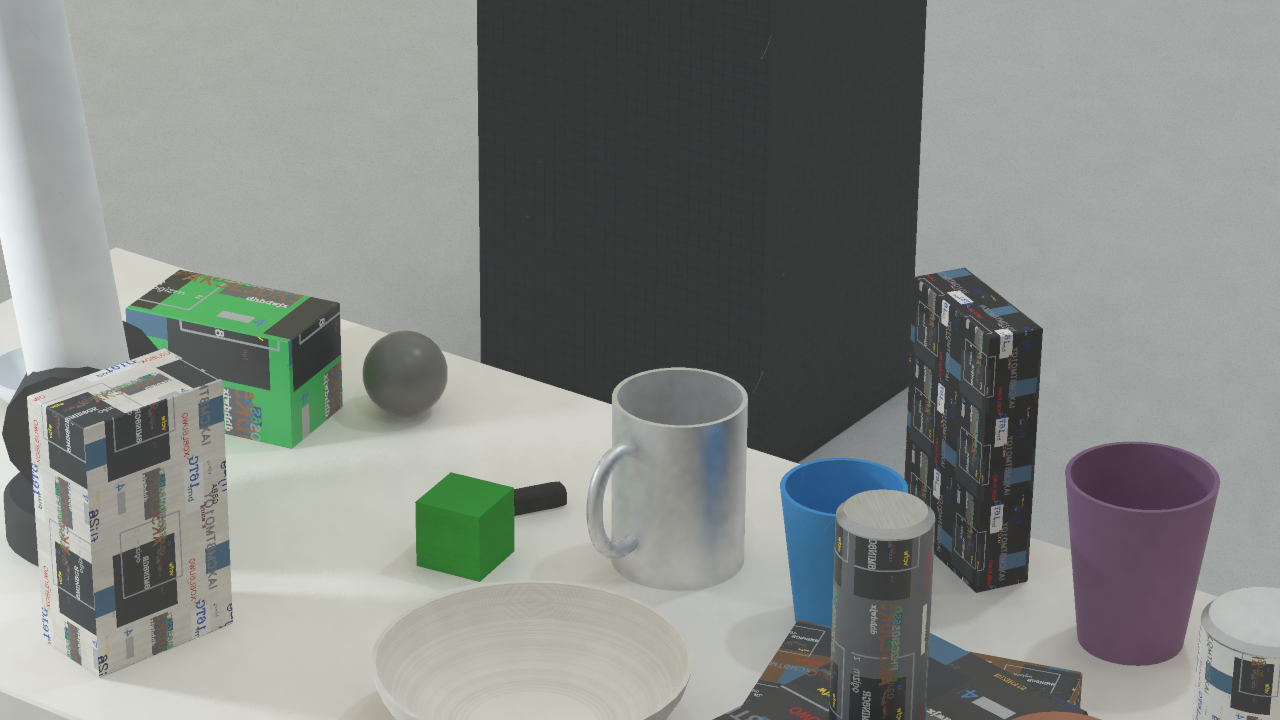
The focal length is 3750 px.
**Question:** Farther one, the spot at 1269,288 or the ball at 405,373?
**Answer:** the spot at 1269,288

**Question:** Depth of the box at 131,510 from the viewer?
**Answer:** 7.1 ft

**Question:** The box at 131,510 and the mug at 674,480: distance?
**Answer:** 1.1 ft

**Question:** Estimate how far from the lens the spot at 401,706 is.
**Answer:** 6.8 ft

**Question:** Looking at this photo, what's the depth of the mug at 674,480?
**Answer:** 7.4 ft

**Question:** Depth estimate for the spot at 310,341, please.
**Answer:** 8.0 ft

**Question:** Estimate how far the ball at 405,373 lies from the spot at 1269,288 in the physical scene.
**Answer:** 7.6 ft

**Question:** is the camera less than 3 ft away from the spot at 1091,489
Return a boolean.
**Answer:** false

